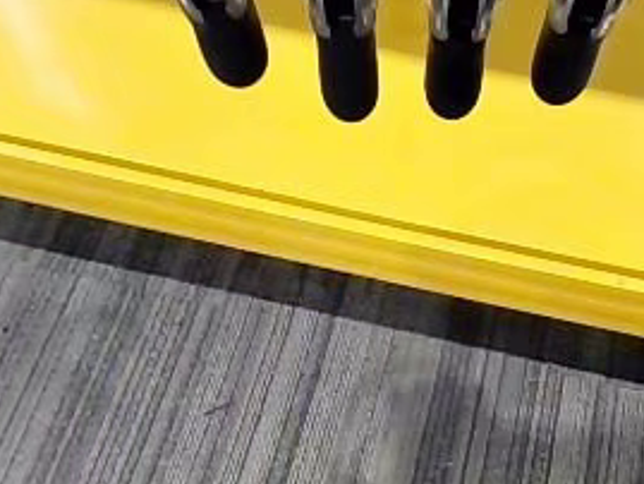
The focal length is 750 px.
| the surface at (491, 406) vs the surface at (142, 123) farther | The surface at (491, 406) |
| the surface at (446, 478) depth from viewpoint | 55.5 cm |
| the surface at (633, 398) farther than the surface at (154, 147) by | 9.1 cm |
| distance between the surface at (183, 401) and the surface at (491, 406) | 25.3 cm |
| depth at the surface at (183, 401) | 61.3 cm |
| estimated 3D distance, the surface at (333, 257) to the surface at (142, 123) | 14.7 cm |
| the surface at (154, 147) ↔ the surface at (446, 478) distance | 31.9 cm |
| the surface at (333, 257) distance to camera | 46.4 cm |
